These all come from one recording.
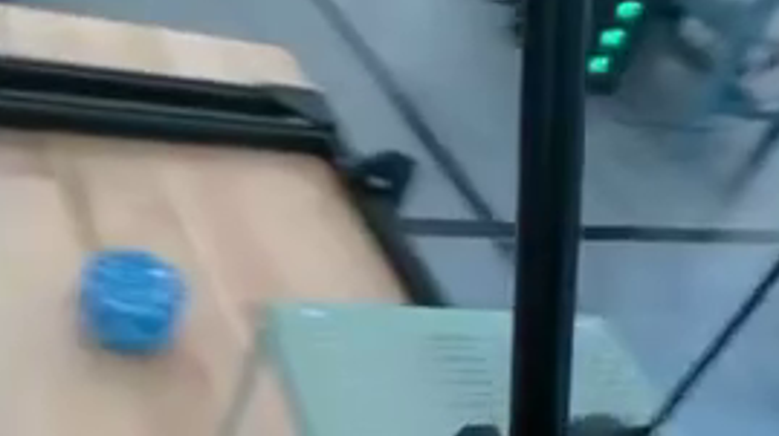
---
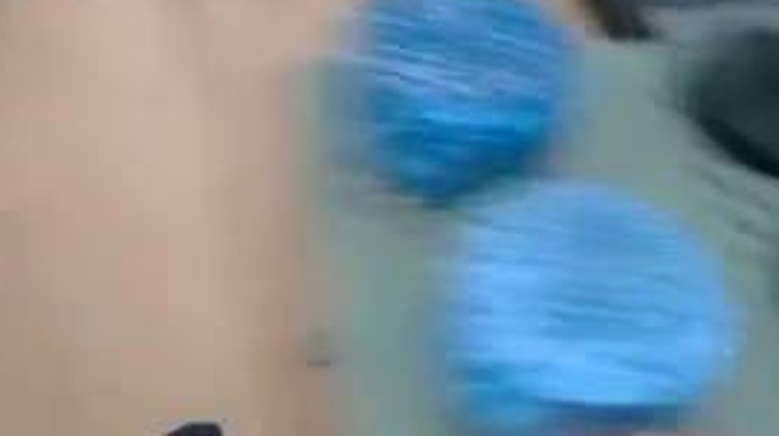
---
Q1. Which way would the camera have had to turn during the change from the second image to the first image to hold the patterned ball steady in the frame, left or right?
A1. Left.

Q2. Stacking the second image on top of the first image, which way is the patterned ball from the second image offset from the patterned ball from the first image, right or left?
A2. Right.

